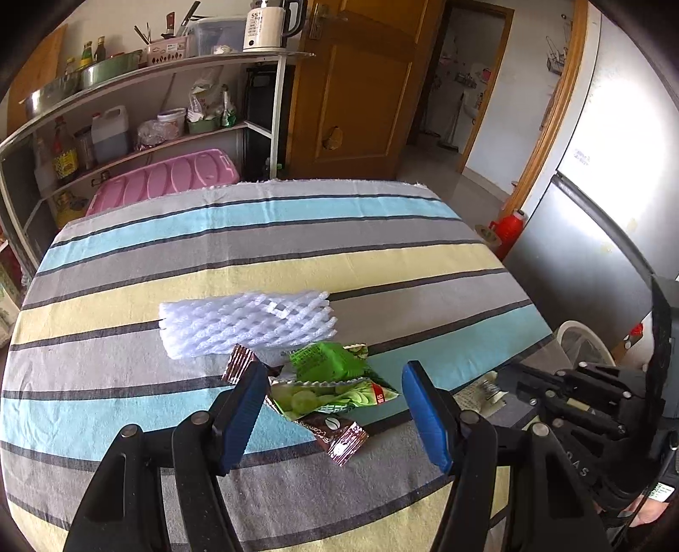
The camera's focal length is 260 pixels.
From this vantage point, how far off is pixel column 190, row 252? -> Around 0.212 m.
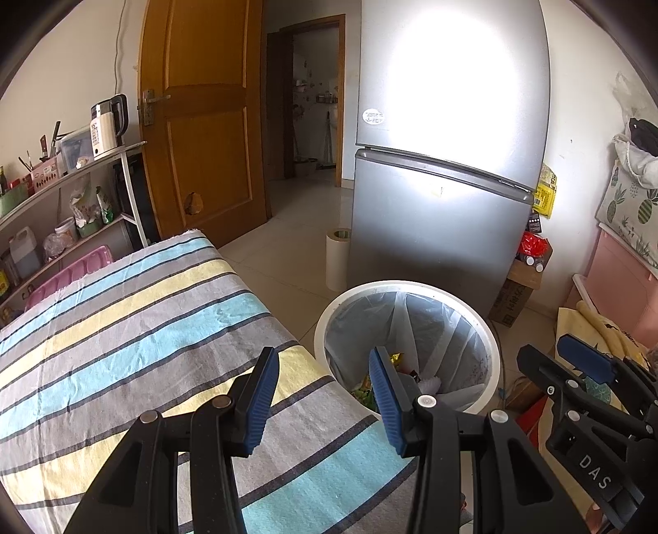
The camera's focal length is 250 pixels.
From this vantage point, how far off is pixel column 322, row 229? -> Around 1.624 m.
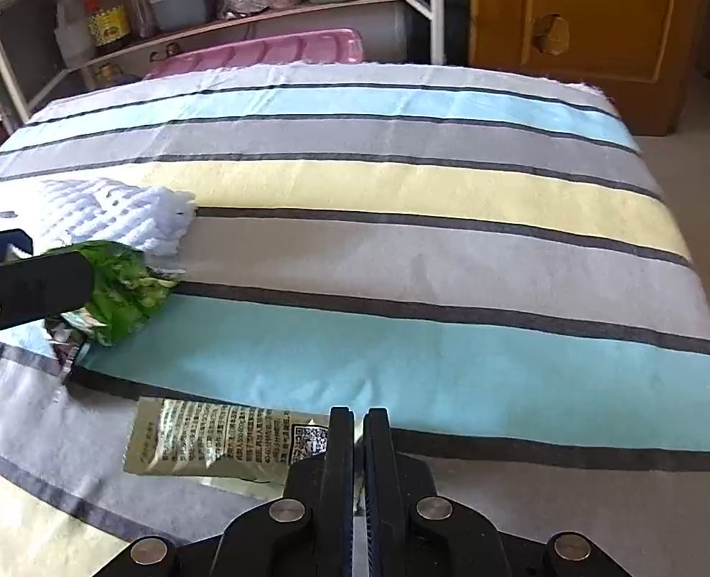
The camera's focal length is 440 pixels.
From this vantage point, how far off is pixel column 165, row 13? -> Around 0.951 m.
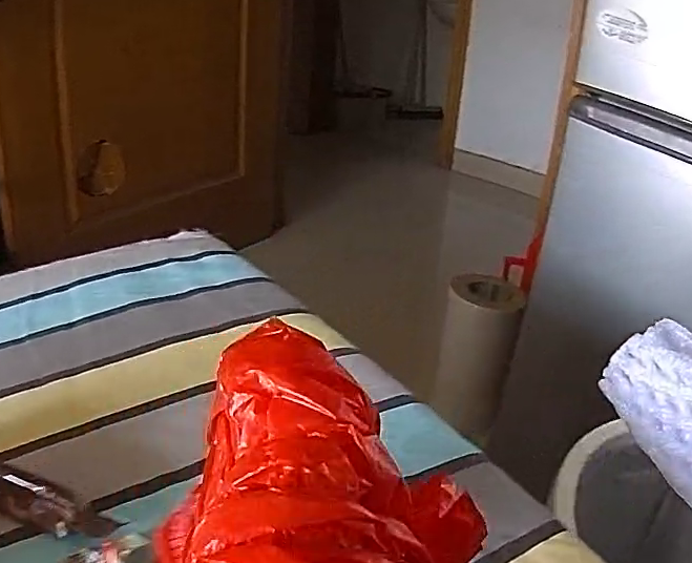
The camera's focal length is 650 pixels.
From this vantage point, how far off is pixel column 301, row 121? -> Around 2.998 m.
